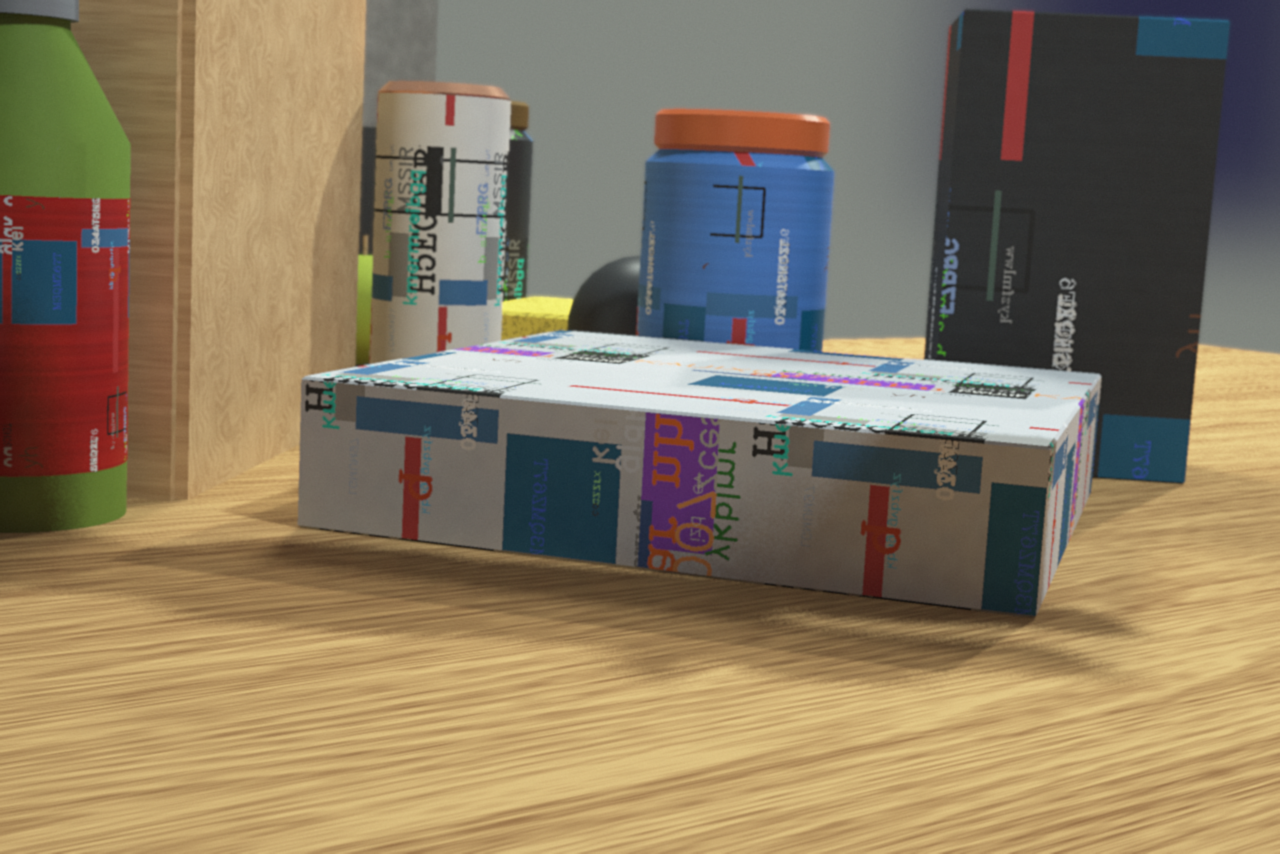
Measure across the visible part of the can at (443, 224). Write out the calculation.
True span ≈ 5.2 cm
Edges: (374, 222), (505, 226)
Span in pixels = √((505 - 374)² + (226 - 222)²) = 131 px
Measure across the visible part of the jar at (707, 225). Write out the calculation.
True span ≈ 7.1 cm
Edges: (642, 221), (829, 234)
Span in pixels = √((829 - 642)² + (234 - 221)²) = 187 px
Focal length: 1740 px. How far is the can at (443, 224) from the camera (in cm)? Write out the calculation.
Depth = focal length × true span / span in pixels = 1740 × 5.2 / 131 = 69.1 cm
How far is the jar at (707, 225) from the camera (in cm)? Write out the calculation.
Depth = focal length × true span / span in pixels = 1740 × 7.1 / 187 = 66.1 cm
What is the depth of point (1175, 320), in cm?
63.2
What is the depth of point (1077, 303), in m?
0.63
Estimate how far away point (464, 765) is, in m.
0.29
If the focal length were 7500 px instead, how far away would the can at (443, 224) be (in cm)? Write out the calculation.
Depth = focal length × true span / span in pixels = 7500 × 5.2 / 131 = 297.7 cm
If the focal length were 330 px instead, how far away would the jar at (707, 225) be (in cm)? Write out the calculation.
Depth = focal length × true span / span in pixels = 330 × 7.1 / 187 = 12.5 cm
